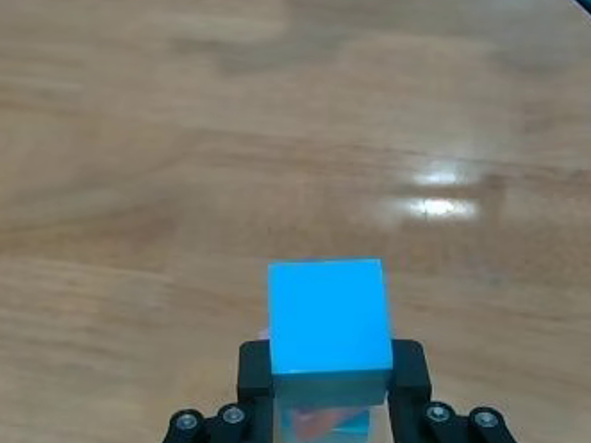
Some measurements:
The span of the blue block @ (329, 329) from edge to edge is 1.1 in.
